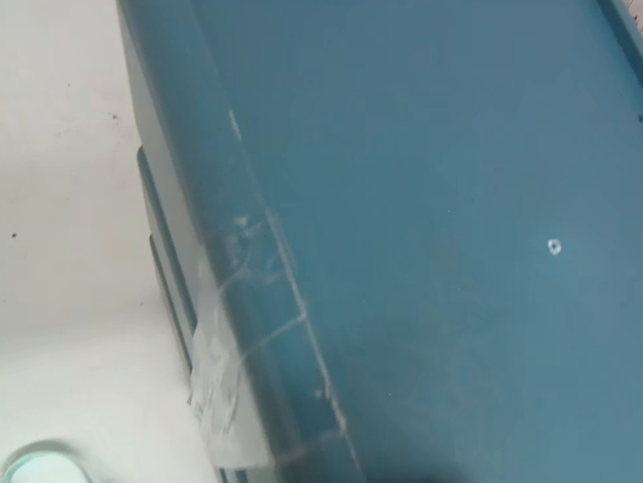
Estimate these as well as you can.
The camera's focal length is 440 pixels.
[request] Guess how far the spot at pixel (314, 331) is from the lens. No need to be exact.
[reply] approximately 10 centimetres
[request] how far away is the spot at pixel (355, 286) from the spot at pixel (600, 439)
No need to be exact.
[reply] approximately 8 centimetres
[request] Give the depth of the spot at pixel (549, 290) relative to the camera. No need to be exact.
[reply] approximately 12 centimetres
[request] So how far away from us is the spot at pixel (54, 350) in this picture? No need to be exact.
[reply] approximately 28 centimetres
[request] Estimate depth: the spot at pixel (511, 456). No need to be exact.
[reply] approximately 10 centimetres
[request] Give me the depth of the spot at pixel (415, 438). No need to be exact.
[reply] approximately 10 centimetres
